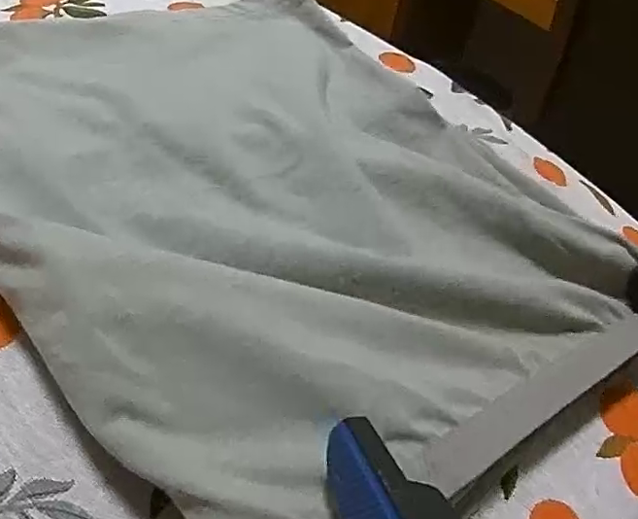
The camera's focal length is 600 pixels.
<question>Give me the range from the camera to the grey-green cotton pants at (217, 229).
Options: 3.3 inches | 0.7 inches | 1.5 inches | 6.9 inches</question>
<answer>6.9 inches</answer>
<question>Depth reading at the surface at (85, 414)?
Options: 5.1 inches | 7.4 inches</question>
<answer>5.1 inches</answer>
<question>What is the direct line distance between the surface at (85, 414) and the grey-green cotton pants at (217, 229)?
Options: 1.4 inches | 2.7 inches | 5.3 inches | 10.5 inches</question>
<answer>2.7 inches</answer>
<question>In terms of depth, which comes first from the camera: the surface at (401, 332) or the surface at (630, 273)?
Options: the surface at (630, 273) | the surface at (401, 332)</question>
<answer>the surface at (401, 332)</answer>
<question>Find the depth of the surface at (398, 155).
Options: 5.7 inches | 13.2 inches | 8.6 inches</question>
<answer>8.6 inches</answer>
